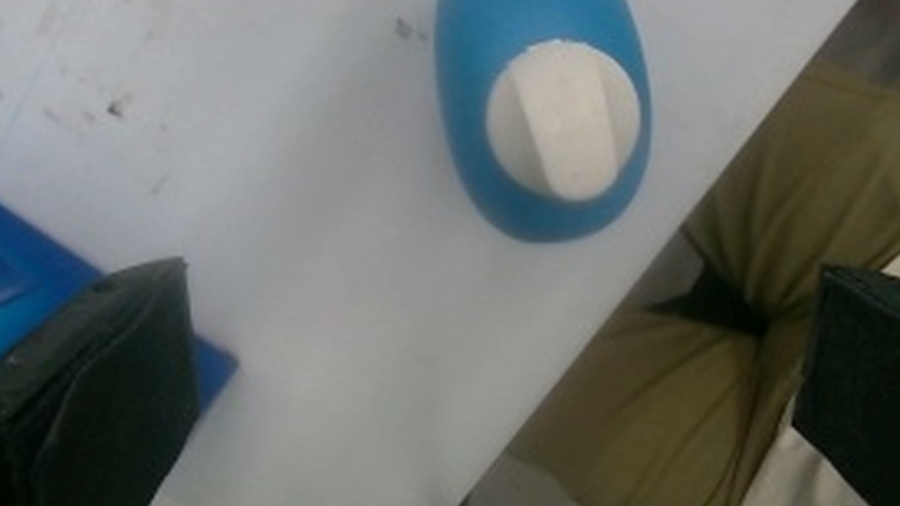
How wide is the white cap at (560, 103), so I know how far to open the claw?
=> Roughly 3.2 cm.
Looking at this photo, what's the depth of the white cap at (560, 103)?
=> Its depth is about 14.5 cm.
